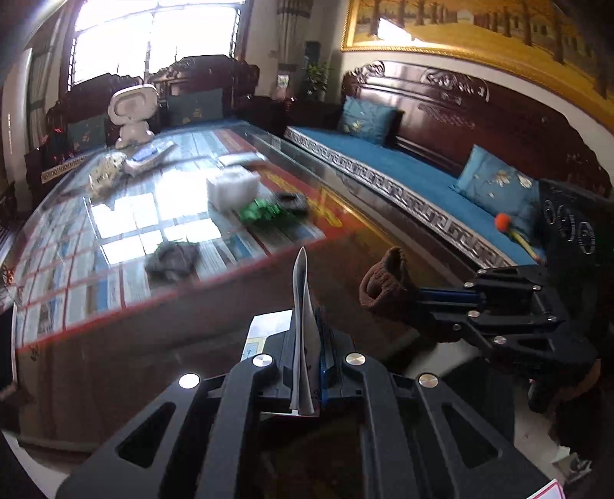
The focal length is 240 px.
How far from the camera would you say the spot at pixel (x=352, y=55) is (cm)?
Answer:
The distance between the lens and the spot at pixel (x=352, y=55) is 151.1 cm.
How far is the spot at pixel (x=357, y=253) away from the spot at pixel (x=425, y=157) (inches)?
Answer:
The straight-line distance between the spot at pixel (x=357, y=253) and the spot at pixel (x=425, y=157) is 51.1 in.
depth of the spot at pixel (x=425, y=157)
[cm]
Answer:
From the viewpoint of this photo, the spot at pixel (x=425, y=157) is 127.2 cm away.
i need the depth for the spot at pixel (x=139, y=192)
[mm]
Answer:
The camera is separated from the spot at pixel (x=139, y=192) by 424 mm.
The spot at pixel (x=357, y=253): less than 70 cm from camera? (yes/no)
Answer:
yes
